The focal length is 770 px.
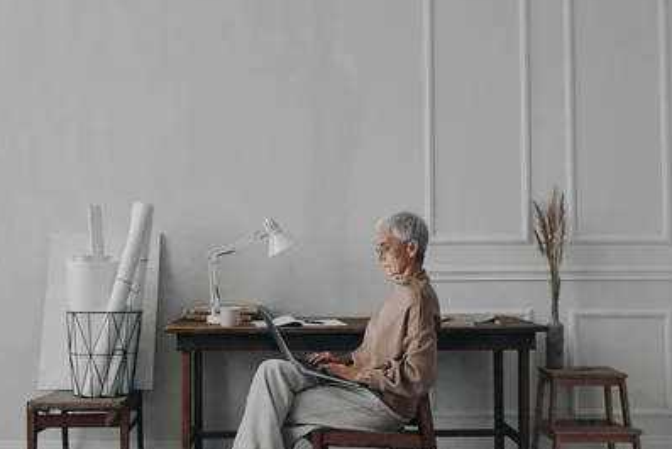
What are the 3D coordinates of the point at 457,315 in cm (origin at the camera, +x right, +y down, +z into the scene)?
(69, 52, 441)

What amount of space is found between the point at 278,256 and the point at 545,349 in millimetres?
1590

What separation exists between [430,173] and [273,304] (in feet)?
3.86

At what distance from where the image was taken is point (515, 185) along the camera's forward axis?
4.54 m

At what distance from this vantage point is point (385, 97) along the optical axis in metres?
4.51

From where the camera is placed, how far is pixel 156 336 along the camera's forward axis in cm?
437

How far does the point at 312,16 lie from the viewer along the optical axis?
4.50 meters

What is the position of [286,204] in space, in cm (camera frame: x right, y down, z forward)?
(-28, -12, 445)

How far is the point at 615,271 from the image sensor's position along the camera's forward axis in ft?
14.9

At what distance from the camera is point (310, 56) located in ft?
14.8

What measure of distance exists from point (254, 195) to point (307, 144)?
423 millimetres

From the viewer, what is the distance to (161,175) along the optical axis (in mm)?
4429

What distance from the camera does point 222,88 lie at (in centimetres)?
446

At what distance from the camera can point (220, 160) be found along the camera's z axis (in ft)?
14.6

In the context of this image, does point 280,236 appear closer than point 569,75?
Yes

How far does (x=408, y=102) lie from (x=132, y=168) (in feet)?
5.39

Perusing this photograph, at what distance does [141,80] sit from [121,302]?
133 cm

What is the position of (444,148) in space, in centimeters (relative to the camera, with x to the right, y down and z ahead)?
(62, -44, 453)

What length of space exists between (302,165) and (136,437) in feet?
6.02

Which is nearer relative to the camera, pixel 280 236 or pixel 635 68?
pixel 280 236
